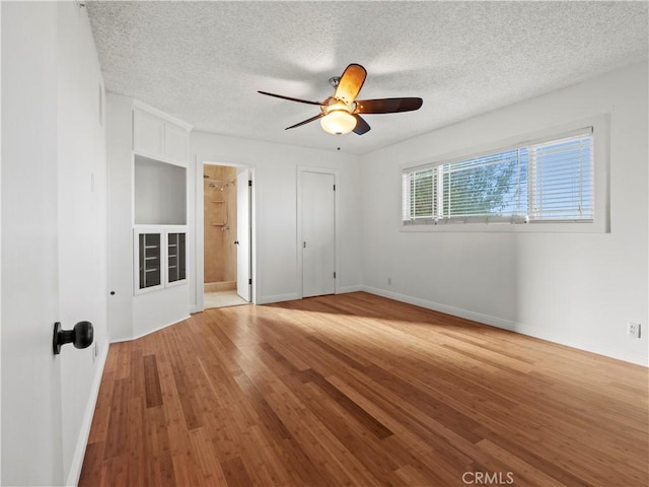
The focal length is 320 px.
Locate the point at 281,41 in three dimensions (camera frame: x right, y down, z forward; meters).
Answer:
(-0.34, -1.59, 2.49)

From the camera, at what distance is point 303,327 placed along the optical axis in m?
3.98

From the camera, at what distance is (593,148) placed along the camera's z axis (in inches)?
123

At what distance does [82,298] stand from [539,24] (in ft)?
12.0

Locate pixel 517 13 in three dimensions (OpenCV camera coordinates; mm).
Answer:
(1335, -1587, 2188)

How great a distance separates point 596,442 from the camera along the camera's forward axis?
1.84 m

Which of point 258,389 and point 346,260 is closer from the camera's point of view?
point 258,389

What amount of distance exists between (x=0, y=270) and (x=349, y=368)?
269 centimetres

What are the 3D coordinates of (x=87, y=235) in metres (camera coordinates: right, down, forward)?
(-1.63, -0.05, 2.19)

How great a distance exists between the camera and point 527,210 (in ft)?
12.1

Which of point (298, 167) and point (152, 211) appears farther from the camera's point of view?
point (298, 167)

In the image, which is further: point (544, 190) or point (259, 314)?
point (259, 314)

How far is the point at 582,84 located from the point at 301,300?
4588 millimetres

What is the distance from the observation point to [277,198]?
5402 mm

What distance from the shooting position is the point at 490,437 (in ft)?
6.18

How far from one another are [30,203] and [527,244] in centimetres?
423

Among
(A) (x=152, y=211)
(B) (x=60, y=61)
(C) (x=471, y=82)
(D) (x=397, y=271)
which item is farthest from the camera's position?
(D) (x=397, y=271)

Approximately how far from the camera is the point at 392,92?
344 centimetres

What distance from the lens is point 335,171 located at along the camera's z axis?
6.02 meters

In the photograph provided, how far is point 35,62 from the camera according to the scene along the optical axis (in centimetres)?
56

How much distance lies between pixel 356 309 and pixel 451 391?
8.15 feet

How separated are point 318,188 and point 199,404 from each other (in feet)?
14.1

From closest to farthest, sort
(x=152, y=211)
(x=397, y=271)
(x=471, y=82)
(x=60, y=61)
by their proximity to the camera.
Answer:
(x=60, y=61)
(x=471, y=82)
(x=152, y=211)
(x=397, y=271)
